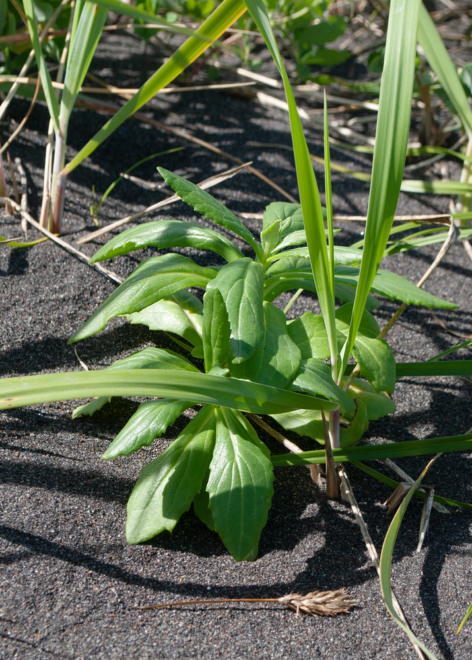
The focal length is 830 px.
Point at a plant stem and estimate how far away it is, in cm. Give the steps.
Pixel: (329, 452)
Endpoints: (331, 410), (333, 498)
Apparent size = √((333 − 331)² + (498 − 410)²) = 88 px
True size ≈ 4.0 cm
Depth = focal length × true size ÷ apparent size = 830 × 4.0 ÷ 88 = 37.7 cm
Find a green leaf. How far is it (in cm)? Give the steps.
Pixel: (168, 239)
Endpoints: (95, 253), (230, 241)
Apparent size = √((230 − 95)² + (253 − 241)²) = 136 px
True size ≈ 6.4 cm
Depth = focal length × true size ÷ apparent size = 830 × 6.4 ÷ 136 = 39.1 cm
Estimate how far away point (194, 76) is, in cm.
69.6
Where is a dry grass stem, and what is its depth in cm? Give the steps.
Pixel: (183, 136)
Endpoints: (78, 99), (296, 200)
Apparent size = √((296 − 78)² + (200 − 99)²) = 240 px
True size ≈ 16.7 cm
Depth = focal length × true size ÷ apparent size = 830 × 16.7 ÷ 240 = 57.8 cm
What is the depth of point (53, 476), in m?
0.375
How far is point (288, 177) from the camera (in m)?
0.593
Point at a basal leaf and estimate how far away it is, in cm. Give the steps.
Pixel: (348, 276)
Endpoints: (267, 272), (455, 305)
Apparent size = √((455 − 267)² + (305 − 272)²) = 191 px
True size ≈ 9.3 cm
Depth = focal length × true size ÷ apparent size = 830 × 9.3 ÷ 191 = 40.4 cm
